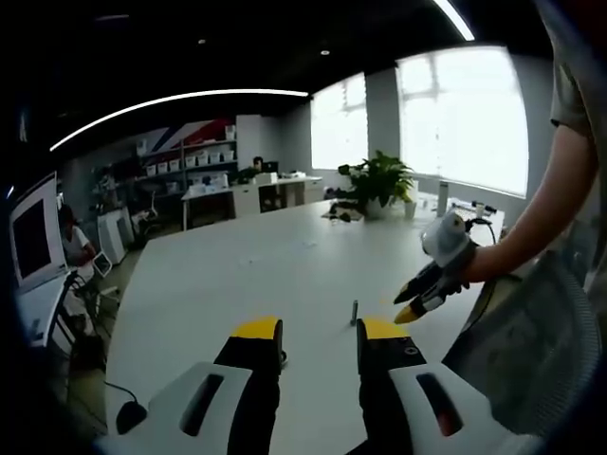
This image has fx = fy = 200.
the potted plant @ x=379, y=180 camera range (millimetres) = 946
additional distance pixel x=190, y=126 beyond pixel x=421, y=172 (millimetres) = 1470
depth offset pixel x=296, y=194 relative to pixel x=198, y=307 (millimetres) = 3261
farther item, the small stud @ x=355, y=312 vs pixel x=398, y=267 = pixel x=398, y=267
pixel x=174, y=193 depth estimate (millimetres) = 3817
estimated depth of pixel x=313, y=309 (millimetres) = 415
